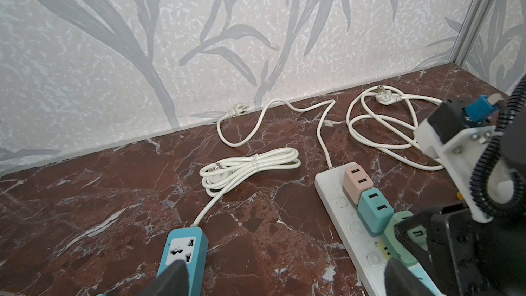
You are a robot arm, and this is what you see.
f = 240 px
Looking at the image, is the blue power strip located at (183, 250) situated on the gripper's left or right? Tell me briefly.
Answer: Hmm, left.
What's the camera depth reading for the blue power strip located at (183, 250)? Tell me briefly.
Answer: 12.7 inches, roughly.
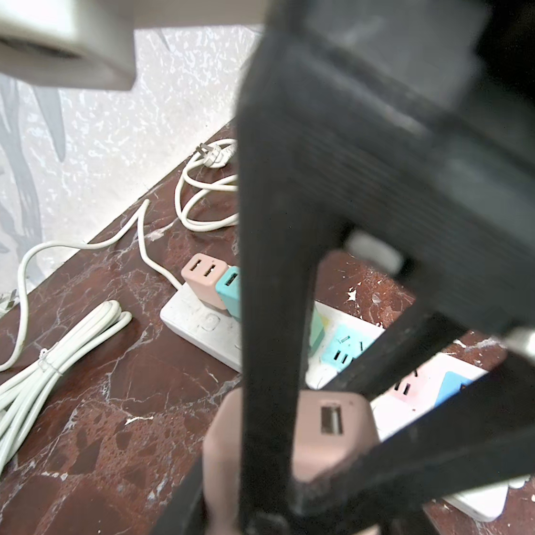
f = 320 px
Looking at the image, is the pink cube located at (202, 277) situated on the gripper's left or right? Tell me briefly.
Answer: Hmm, left.
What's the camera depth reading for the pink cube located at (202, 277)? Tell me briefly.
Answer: 10.3 inches, roughly.
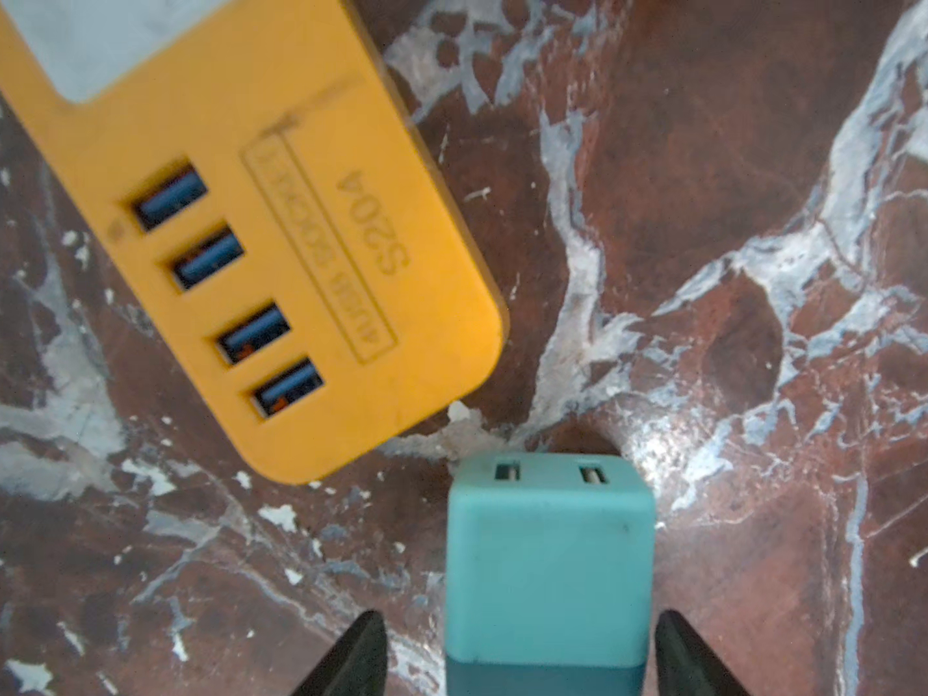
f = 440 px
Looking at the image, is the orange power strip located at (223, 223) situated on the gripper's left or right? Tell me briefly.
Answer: Hmm, left.
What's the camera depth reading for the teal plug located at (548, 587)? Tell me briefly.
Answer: 3.2 inches, roughly.
